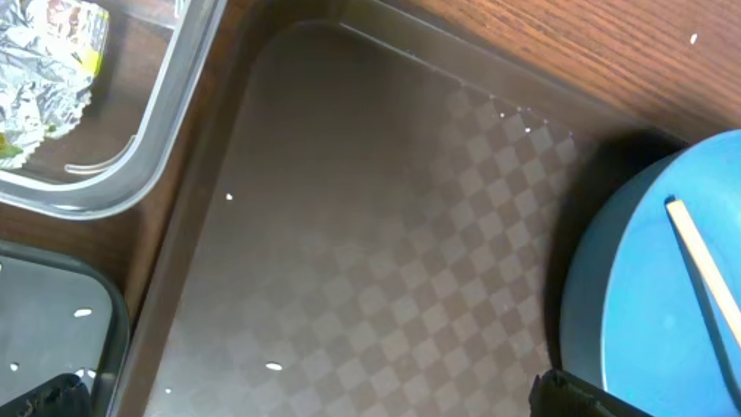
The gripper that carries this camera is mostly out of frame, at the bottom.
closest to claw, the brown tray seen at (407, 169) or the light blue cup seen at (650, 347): The brown tray.
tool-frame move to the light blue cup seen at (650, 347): 7.7 inches to the right, then 4.1 inches down, then 5.5 inches forward.
